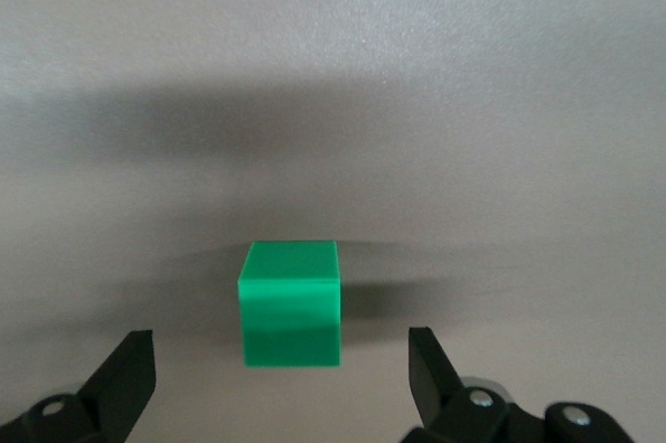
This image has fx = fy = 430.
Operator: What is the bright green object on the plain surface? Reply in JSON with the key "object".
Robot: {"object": "cube"}
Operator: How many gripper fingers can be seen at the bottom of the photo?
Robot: Two gripper fingers
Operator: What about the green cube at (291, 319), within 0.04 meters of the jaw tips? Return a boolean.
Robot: True
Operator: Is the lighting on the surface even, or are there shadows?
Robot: There are soft shadows
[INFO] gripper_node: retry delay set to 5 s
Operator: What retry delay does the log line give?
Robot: 5 s
